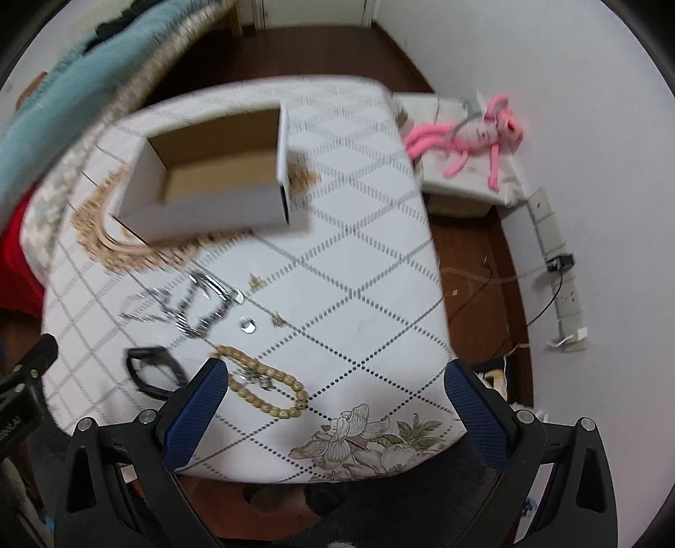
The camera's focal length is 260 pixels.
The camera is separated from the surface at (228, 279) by 24.5 centimeters.
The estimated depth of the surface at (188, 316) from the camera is 23.1 centimeters.
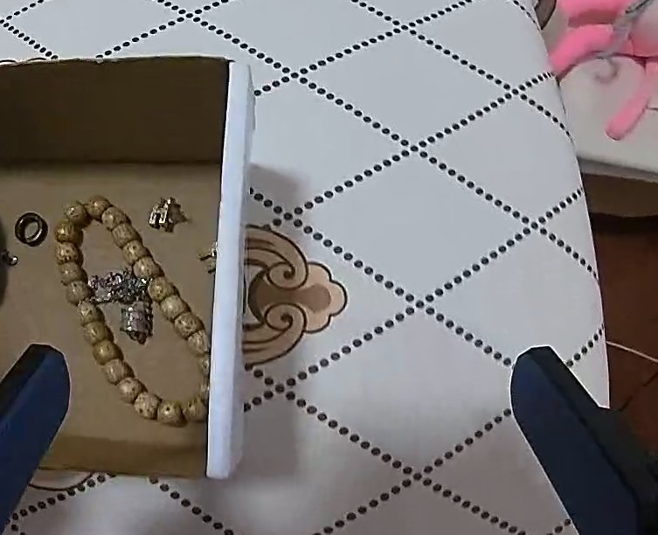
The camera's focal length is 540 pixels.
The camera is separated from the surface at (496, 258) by 22.0 centimeters.
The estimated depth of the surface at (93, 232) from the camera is 20.3 centimeters.
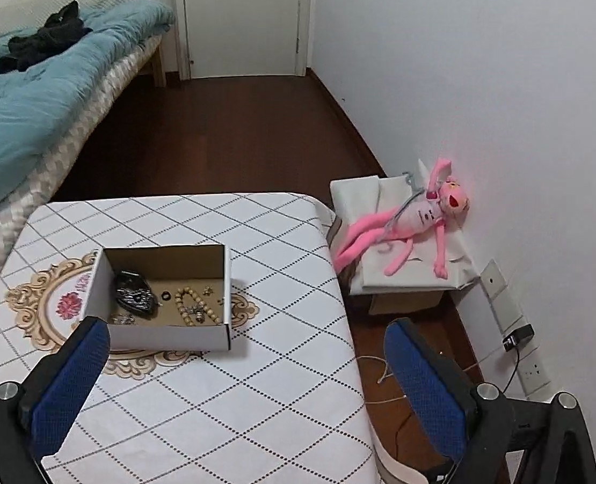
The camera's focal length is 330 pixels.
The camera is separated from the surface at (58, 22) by 113.2 centimeters.
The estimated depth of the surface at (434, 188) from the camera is 87.5 centimeters.
